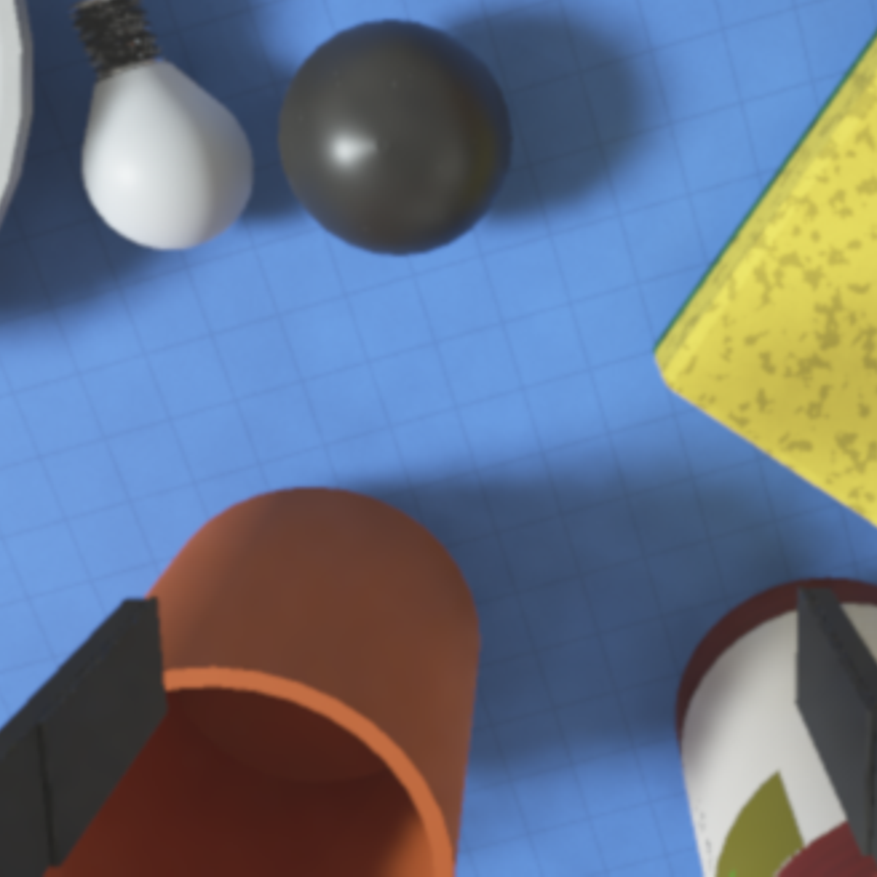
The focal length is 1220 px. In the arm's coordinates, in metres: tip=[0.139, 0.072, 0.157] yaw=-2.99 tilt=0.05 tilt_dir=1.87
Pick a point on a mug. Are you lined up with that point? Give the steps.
Mug: pixel (322, 640)
Going straight down, the gripper lands at: (503, 426)
Error right in the picture: about -0.028 m
Error up in the picture: about -0.016 m
Picture right, in the arm's axes = (cos(yaw), sin(yaw)) = (cos(-2.99), sin(-2.99)) = (-0.989, -0.151)
Picture up, in the arm's axes = (-sin(yaw), cos(yaw)) = (0.151, -0.989)
Move = error right * picture right + error up * picture up = -0.028 * (-0.989, -0.151) + (-0.016) * (0.151, -0.989) = (0.025, 0.020) m
New position = tip + move = (0.139, 0.072) + (0.025, 0.020) = (0.164, 0.092) m
Length of the move = sqrt(0.025^2 + 0.020^2) = 0.032 m
Lined up (within 0.02 m)? 0.032 >= 0.02, so no
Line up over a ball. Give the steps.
Ball: pixel (394, 137)
Going straight down, the gripper lands at: (503, 426)
Error right in the picture: about -0.016 m
Error up in the picture: about 0.062 m
Picture right, in the arm's axes = (cos(yaw), sin(yaw)) = (cos(-2.99), sin(-2.99)) = (-0.989, -0.151)
Picture up, in the arm's axes = (-sin(yaw), cos(yaw)) = (0.151, -0.989)
Move = error right * picture right + error up * picture up = -0.016 * (-0.989, -0.151) + 0.062 * (0.151, -0.989) = (0.025, -0.059) m
New position = tip + move = (0.139, 0.072) + (0.025, -0.059) = (0.164, 0.013) m
Length of the move = sqrt(0.025^2 + (-0.059)^2) = 0.064 m
Lined up before moving (within 0.02 m)? 0.064 >= 0.02, so no
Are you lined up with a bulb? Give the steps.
Bulb: pixel (156, 135)
Going straight down, the gripper lands at: (503, 426)
Error right in the picture: about -0.059 m
Error up in the picture: about 0.063 m
Picture right, in the arm's axes = (cos(yaw), sin(yaw)) = (cos(-2.99), sin(-2.99)) = (-0.989, -0.151)
Picture up, in the arm's axes = (-sin(yaw), cos(yaw)) = (0.151, -0.989)
Move = error right * picture right + error up * picture up = -0.059 * (-0.989, -0.151) + 0.063 * (0.151, -0.989) = (0.068, -0.053) m
New position = tip + move = (0.139, 0.072) + (0.068, -0.053) = (0.207, 0.019) m
Length of the move = sqrt(0.068^2 + (-0.053)^2) = 0.086 m
Lined up (within 0.02 m)? 0.086 >= 0.02, so no
